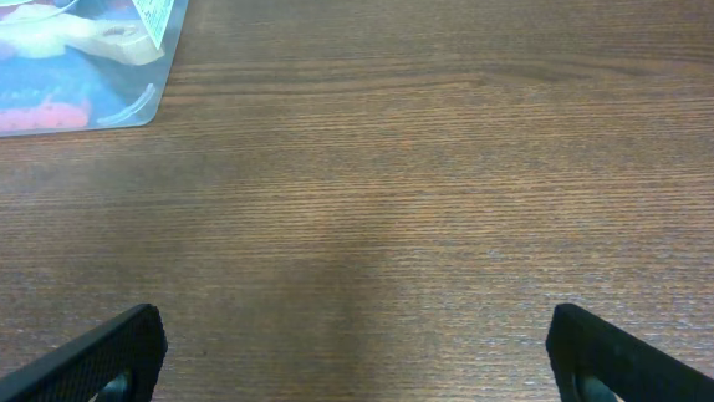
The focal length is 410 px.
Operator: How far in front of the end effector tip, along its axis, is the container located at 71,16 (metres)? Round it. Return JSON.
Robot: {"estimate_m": 0.12}
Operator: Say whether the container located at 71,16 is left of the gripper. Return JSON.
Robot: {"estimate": true}
